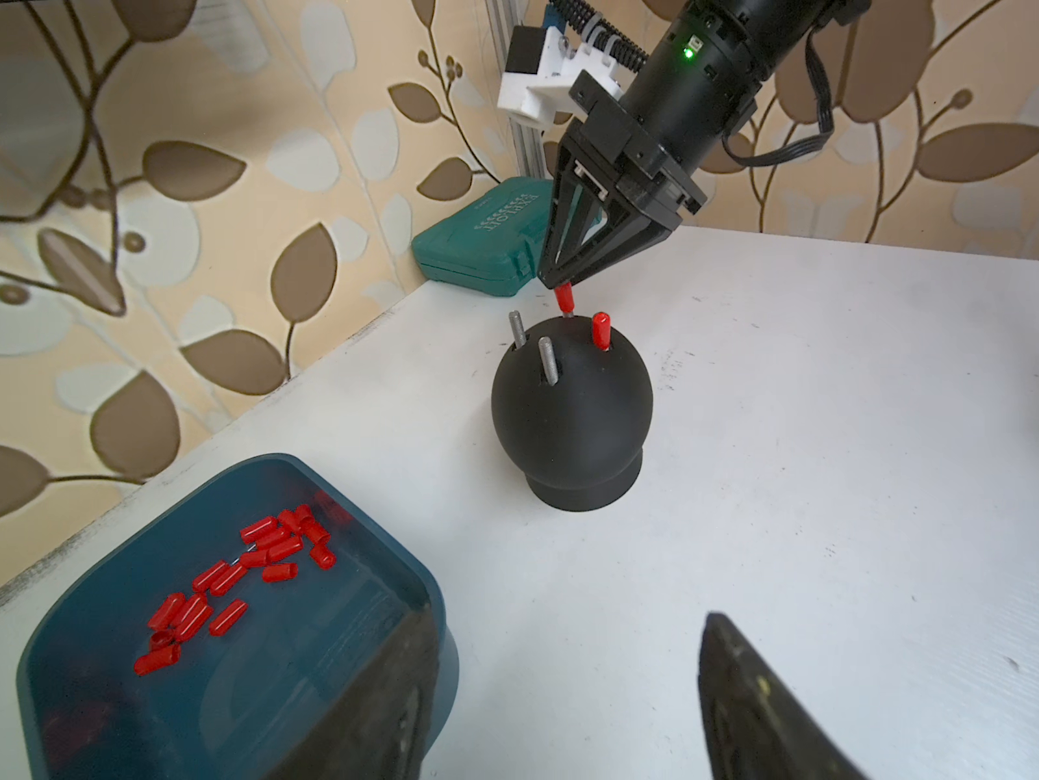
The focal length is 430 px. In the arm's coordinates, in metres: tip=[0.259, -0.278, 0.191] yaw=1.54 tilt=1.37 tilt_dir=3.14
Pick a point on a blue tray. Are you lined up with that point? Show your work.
Blue tray: pixel (215, 716)
Where the gripper would land if lowered vertically: below the image
Error right in the image ≈ -0.248 m
Error up in the image ≈ 0.049 m
Image right, in the arm's axes = (cos(yaw), sin(yaw)) = (cos(1.54), sin(1.54)) = (0.031, 1.000)
Image up, in the arm's axes = (-sin(yaw), cos(yaw)) = (-1.000, 0.031)
Move = error right × image right + error up × image up = -0.248 × (0.031, 1.000) + 0.049 × (-1.000, 0.031) = (-0.057, -0.246) m
Target = tip + move = (0.259, -0.278) + (-0.057, -0.246) = (0.202, -0.524) m
Length of the move = √((-0.057)² + (-0.246)²) = 0.253 m
Lined up (within 0.02 m)? 0.253 ≥ 0.02, so no
